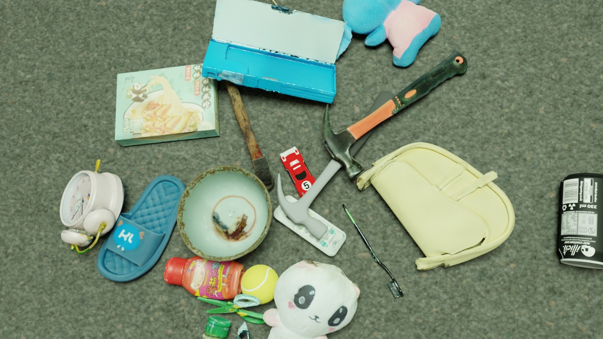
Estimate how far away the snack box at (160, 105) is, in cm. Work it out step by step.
Edges: (115, 105), (218, 105)
Actual size parallel to the image plane ≈ 19.9 cm
Apparent size = 218 - 115 = 103 px
Focal length ≈ 430 px
Distance from the camera = focal length · actual size / apparent size = 430 · 19.9 / 103 = 83.1 cm
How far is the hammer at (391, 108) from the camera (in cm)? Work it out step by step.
Edges: (341, 164), (457, 51)
Actual size parallel to the image plane ≈ 29.7 cm
Apparent size = √((457 - 341)² + (164 - 51)²) = 162 px
Distance from the camera = focal length · actual size / apparent size = 430 · 29.7 / 162 = 78.8 cm
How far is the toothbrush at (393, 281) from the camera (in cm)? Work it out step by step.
Edges: (344, 205), (398, 297)
Actual size parallel to the image plane ≈ 18.8 cm
Apparent size = √((398 - 344)² + (297 - 205)²) = 107 px
Distance from the camera = focal length · actual size / apparent size = 430 · 18.8 / 107 = 75.6 cm
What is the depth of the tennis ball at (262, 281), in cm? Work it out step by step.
Edges: (260, 264), (260, 304)
Actual size parallel to the image plane ≈ 6.7 cm
Apparent size = 304 - 264 = 40 px
Distance from the camera = focal length · actual size / apparent size = 430 · 6.7 / 40 = 72.0 cm
